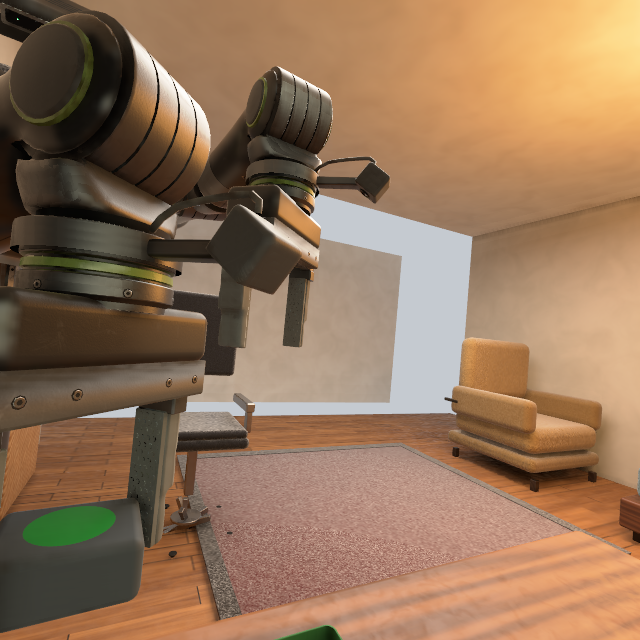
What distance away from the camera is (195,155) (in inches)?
7.31

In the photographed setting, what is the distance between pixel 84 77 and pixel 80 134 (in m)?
0.020

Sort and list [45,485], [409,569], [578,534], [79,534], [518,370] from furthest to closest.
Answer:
[518,370] → [45,485] → [409,569] → [578,534] → [79,534]

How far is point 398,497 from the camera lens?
2.608 meters

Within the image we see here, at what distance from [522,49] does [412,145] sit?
1085mm

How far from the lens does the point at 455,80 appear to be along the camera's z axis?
2.203 metres

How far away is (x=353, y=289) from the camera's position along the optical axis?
636.6cm

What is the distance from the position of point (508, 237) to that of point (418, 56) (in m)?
3.285

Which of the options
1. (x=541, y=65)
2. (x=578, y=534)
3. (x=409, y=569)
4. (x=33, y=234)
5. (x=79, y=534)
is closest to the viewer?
(x=33, y=234)

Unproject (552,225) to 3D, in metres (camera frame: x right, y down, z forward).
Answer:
(2.661, -1.081, 4.216)

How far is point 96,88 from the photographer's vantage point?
0.464ft

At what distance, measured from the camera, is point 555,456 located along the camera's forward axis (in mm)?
3169

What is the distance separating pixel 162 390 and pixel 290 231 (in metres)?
0.183

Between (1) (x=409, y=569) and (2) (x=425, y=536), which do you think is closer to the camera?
(1) (x=409, y=569)

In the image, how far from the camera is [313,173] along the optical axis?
332 mm

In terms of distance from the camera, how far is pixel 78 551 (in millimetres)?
154

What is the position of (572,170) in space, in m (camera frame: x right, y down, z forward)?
(2.147, -1.271, 3.132)

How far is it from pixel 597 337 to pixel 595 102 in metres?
2.333

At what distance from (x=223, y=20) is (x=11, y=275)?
190.0 cm

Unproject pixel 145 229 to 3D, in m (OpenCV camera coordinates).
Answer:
(-0.078, -0.040, 0.164)

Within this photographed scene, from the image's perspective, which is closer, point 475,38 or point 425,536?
point 475,38

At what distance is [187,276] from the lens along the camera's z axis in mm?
5178

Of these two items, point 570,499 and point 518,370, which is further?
point 518,370
